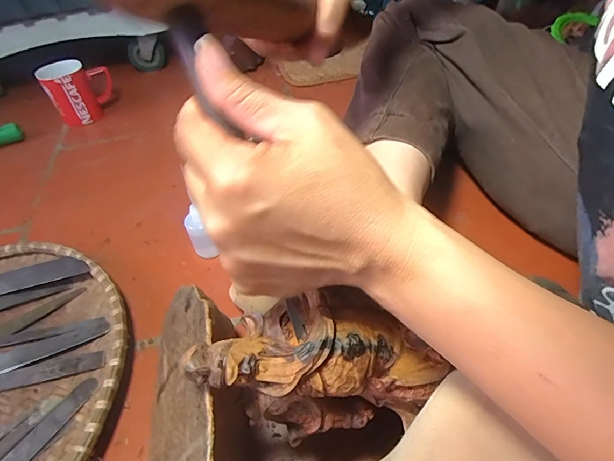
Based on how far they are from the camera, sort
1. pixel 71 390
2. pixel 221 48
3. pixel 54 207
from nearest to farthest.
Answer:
pixel 221 48 → pixel 71 390 → pixel 54 207

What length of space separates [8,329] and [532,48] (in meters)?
0.616

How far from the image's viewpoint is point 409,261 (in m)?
0.153

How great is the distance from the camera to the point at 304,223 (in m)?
0.150

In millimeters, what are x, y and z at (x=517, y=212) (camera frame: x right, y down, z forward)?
(233, -20, 412)

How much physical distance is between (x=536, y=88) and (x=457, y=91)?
0.075 meters

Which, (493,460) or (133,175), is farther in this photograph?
(133,175)

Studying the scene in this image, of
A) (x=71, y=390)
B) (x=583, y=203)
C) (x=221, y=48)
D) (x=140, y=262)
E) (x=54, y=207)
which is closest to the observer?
(x=221, y=48)

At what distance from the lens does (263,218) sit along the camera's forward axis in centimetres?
14.7

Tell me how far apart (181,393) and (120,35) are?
829mm

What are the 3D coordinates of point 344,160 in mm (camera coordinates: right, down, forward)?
(15, -29, 153)

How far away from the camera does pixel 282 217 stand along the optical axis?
0.483ft

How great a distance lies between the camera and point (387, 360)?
0.213 m

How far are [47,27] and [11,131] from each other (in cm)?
21.2

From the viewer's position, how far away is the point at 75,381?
1.111 ft

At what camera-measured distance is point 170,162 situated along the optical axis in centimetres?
58.2

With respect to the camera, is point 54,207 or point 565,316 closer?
point 565,316

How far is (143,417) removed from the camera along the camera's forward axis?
317 mm

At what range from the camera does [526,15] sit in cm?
95.9

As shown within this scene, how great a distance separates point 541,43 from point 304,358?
40.6 cm

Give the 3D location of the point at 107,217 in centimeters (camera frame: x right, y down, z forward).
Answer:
(-26.5, -1.7, 49.0)

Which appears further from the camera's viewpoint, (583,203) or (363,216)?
(583,203)

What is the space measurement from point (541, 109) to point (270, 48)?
0.265 metres
